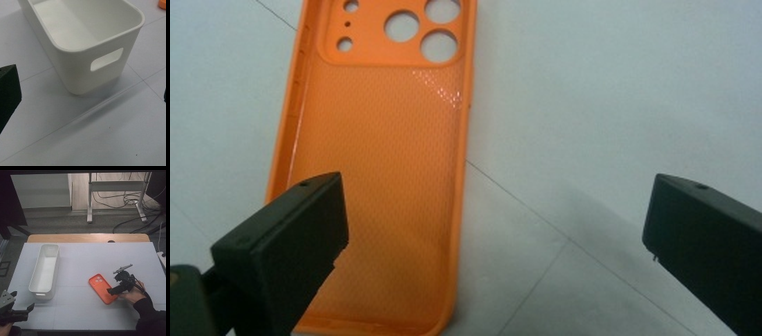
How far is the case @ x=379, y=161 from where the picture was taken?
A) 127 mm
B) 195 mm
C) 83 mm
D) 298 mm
A) 127 mm
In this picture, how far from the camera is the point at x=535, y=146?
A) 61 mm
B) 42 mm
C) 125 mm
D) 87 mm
C) 125 mm
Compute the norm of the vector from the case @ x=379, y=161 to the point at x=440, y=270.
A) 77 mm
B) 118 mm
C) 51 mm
C) 51 mm
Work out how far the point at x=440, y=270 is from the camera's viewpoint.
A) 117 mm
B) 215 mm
A) 117 mm
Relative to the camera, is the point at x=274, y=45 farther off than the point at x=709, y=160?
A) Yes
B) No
A) Yes
